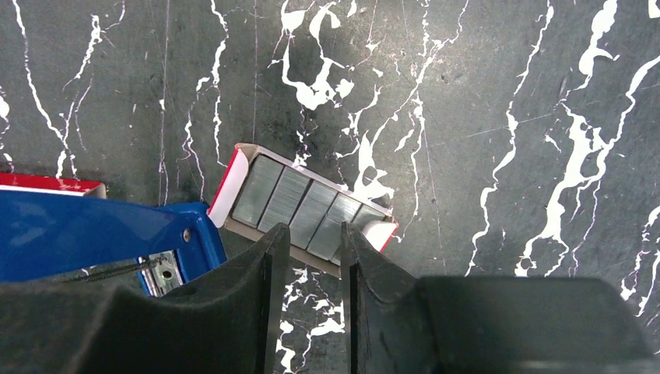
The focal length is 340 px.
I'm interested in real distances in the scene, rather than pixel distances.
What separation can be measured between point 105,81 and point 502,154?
7.03 inches

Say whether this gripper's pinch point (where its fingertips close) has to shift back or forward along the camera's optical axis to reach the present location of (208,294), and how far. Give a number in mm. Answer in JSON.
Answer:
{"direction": "back", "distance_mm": 78}

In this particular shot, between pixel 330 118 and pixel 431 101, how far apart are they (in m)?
0.045

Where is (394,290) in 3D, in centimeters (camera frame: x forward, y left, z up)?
(7.4, -1.4, -2.2)

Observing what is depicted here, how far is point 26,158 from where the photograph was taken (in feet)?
0.499

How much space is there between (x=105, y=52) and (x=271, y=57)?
2.68 inches

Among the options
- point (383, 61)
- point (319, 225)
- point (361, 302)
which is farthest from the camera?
point (319, 225)

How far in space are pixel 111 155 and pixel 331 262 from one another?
0.115 metres

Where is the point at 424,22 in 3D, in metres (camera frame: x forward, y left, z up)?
(0.136, -0.038, 0.068)

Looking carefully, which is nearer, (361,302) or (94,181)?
(361,302)

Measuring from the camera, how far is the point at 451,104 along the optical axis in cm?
14.8

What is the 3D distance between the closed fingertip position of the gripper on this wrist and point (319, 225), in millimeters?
15

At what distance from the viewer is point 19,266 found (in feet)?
0.225

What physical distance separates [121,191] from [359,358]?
5.34 inches

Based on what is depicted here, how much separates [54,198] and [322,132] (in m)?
0.099

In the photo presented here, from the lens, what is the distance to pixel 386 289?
0.075 m

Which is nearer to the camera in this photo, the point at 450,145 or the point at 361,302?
the point at 361,302

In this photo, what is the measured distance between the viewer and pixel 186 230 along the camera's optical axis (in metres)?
0.145

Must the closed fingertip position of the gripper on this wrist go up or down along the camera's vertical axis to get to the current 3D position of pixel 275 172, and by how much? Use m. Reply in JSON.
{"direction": "up", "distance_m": 0.026}

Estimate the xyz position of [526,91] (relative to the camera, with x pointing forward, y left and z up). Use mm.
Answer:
(147, -86, 43)

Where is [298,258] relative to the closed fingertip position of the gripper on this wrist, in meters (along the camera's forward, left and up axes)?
(0.024, 0.009, -0.017)

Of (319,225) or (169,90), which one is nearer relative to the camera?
(169,90)

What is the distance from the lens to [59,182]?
0.494 ft

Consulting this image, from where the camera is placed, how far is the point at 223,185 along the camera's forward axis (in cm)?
14.4

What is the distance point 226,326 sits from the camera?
6.7 centimetres

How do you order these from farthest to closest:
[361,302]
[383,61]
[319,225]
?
1. [319,225]
2. [383,61]
3. [361,302]

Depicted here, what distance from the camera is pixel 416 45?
0.139 metres
